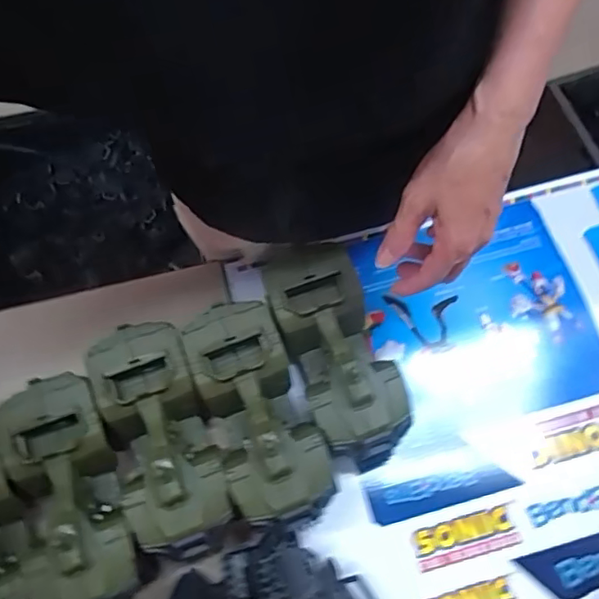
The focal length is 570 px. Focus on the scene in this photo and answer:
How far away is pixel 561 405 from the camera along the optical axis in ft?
1.695

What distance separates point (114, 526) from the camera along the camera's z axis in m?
0.419

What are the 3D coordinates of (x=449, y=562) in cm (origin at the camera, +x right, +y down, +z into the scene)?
(12.4, 21.7, 47.0)

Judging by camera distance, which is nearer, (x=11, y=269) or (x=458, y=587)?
(x=458, y=587)

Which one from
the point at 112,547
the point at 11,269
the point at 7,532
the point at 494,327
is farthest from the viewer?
the point at 11,269

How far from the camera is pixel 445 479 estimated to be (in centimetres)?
49.5

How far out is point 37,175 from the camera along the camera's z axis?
46.11 inches

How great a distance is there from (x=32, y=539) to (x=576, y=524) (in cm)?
44.9

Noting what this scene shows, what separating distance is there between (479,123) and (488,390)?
0.886 feet

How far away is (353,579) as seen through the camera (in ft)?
1.510

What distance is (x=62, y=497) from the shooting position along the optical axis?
429 mm

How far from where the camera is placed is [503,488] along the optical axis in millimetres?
488

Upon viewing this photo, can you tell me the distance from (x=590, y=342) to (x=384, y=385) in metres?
0.221

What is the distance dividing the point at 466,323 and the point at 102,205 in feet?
2.707

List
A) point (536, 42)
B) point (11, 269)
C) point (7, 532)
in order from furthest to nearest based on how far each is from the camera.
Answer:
point (11, 269) → point (7, 532) → point (536, 42)

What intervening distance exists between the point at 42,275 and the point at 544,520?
93.6 cm

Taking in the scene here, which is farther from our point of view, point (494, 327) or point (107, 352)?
point (494, 327)

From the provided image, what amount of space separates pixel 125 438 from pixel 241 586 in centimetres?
15.3

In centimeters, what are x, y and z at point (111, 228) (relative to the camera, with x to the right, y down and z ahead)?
(-36.7, -13.8, 111.4)

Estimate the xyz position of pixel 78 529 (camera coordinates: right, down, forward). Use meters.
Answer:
(-0.159, 0.167, 0.412)

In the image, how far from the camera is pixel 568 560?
468 mm

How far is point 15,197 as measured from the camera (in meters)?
1.153
